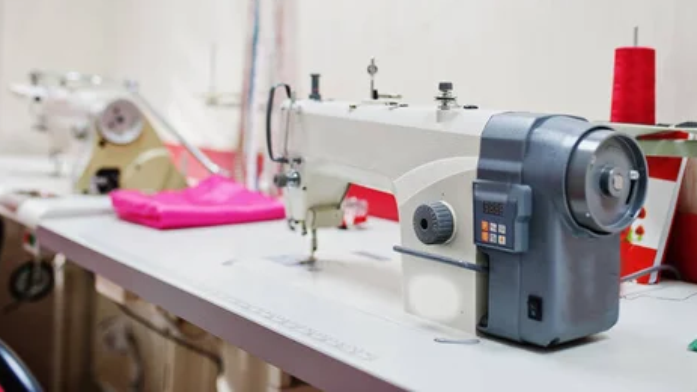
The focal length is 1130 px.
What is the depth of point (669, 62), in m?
1.75
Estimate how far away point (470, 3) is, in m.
2.12
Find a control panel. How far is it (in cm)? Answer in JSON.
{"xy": [502, 216], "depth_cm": 134.7}
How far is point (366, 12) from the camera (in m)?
2.40
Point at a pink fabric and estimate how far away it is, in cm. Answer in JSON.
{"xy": [196, 205], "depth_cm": 218.0}
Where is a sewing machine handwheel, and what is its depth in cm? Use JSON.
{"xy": [605, 181], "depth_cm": 131.4}
